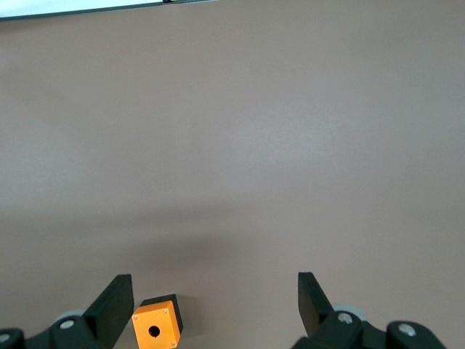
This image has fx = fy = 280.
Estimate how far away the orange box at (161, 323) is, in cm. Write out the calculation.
True span ~ 8.7 cm
Opposite edges: (134, 329), (180, 319)
Span in pixels = sqrt((180 - 134)**2 + (329 - 319)**2) = 47 px
Depth = focal length * true span / span in pixels = 280 * 8.7 / 47 = 51.8 cm
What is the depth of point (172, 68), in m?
0.571
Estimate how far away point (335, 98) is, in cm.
56.1
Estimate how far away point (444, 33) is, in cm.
55.0
